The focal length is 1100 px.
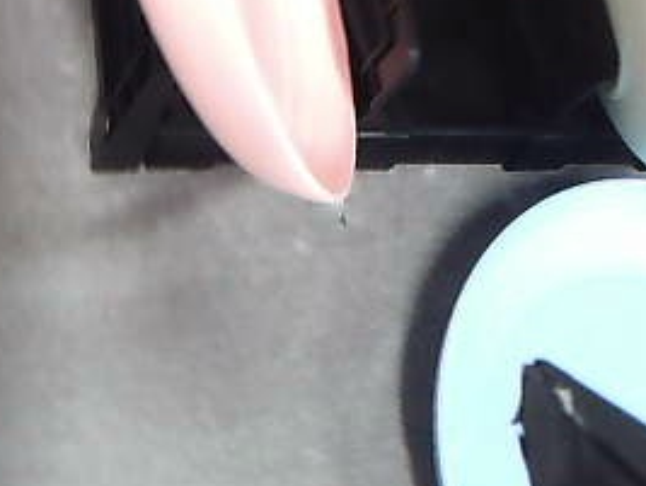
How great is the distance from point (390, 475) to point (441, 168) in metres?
0.12

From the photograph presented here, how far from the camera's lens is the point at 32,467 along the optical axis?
1.081 ft

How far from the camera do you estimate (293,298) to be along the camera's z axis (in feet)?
1.25

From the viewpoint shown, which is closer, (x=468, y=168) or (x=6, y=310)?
(x=6, y=310)

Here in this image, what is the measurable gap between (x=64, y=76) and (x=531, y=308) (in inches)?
7.29

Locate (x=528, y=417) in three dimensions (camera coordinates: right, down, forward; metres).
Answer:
(0.022, 0.018, 0.123)

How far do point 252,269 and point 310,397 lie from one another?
0.05 metres

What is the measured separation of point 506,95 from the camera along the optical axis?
42.4 cm

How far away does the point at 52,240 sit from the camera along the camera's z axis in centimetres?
35.3

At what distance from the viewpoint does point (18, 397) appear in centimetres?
33.4

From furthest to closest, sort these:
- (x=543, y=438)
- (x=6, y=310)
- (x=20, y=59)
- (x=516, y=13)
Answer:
(x=516, y=13) → (x=20, y=59) → (x=6, y=310) → (x=543, y=438)

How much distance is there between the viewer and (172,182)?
1.235 ft

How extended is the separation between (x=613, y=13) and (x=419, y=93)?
7.8 centimetres

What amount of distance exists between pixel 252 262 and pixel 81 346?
0.07m

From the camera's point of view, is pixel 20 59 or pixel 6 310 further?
pixel 20 59

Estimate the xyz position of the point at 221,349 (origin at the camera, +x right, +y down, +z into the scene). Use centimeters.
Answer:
(-3.4, 3.5, 36.5)

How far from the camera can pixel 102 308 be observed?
1.157 feet

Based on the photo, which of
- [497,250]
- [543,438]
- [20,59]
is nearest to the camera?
[543,438]

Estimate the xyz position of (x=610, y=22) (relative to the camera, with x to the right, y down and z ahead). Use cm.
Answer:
(9.3, -7.2, 36.2)

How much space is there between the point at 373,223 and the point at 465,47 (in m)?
0.08

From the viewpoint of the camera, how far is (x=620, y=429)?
0.356ft

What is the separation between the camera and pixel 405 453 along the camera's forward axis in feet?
1.25

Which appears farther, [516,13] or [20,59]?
[516,13]
